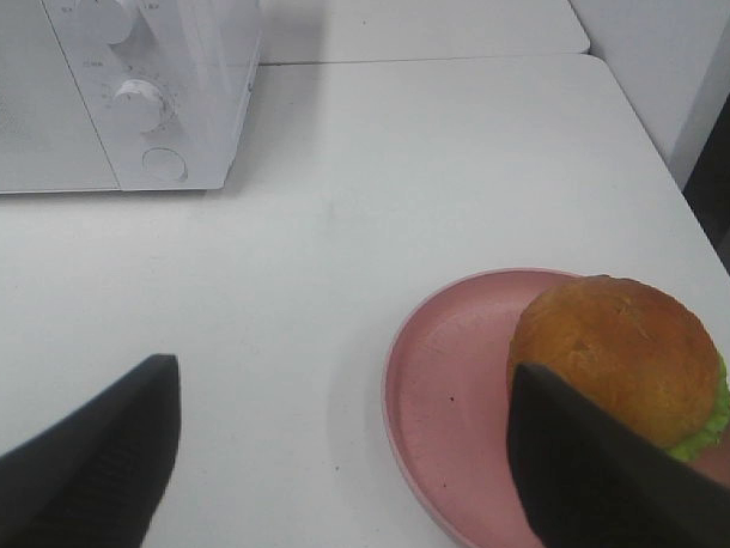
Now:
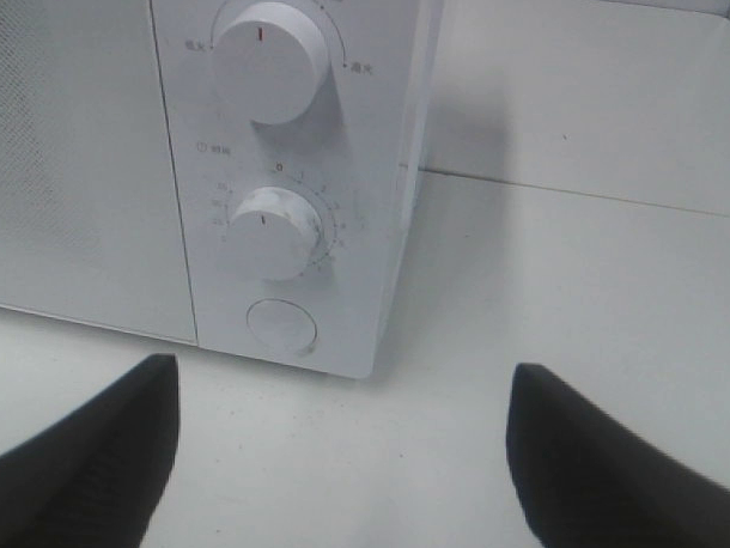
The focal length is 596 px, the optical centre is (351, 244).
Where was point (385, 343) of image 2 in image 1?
[239, 172]
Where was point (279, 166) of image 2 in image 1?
[130, 67]
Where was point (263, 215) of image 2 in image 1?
[128, 95]
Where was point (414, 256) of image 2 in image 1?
[256, 121]
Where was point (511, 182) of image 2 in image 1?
[323, 62]
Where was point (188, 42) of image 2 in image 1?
[63, 8]
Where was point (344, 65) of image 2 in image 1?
[144, 6]
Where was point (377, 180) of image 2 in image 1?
[183, 64]
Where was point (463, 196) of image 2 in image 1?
[291, 77]
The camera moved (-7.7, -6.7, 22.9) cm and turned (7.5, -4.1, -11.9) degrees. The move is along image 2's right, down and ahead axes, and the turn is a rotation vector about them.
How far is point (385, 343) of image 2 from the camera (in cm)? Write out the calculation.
In image 1: (239, 172)
Lens distortion: small
Without the rotation = (239, 172) rotated by (-7.5, 4.1, 11.9) degrees = (292, 233)
Parallax in y = 233 - 343 = -110 px
Pixels from centre = 233 - 244 = -11 px
Depth = (focal length × move down - pixels from centre × move ahead) / parallax = (596 × (-6.7) - (-11) × 22.9) / (-110) = (-3993.2 - (-251.9)) / (-110) = -3741.3 / (-110) = 34.0 cm
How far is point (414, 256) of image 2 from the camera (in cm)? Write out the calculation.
In image 1: (256, 121)
Lens distortion: small
Without the rotation = (256, 121) rotated by (-7.5, 4.1, 11.9) degrees = (319, 189)
Parallax in x = 319 - 414 = -95 px
Pixels from centre = 319 - 351 = -32 px
Depth = (focal length × move right - pixels from centre × move ahead) / parallax = (596 × (-7.7) - (-32) × 22.9) / (-95) = (-4589.2 - (-732.8)) / (-95) = -3856.4 / (-95) = 40.6 cm
